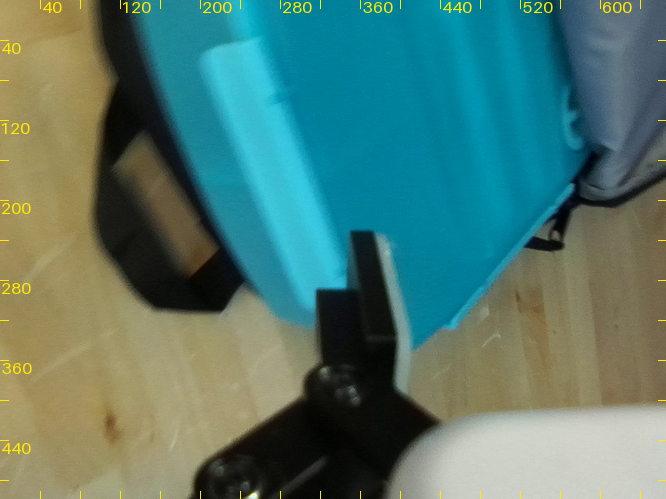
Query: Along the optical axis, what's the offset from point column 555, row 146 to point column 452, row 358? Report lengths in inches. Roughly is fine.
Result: 5 inches.
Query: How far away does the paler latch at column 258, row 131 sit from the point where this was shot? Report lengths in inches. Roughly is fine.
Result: 9 inches.
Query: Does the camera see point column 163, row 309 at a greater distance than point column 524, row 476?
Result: Yes.
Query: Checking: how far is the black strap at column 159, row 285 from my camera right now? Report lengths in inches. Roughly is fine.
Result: 14 inches.
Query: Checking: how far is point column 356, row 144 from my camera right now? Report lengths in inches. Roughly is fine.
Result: 10 inches.
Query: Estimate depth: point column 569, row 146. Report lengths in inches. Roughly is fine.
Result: 14 inches.
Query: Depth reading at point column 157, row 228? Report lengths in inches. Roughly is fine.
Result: 14 inches.
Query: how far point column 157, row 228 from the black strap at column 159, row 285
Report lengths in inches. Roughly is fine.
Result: 1 inch.
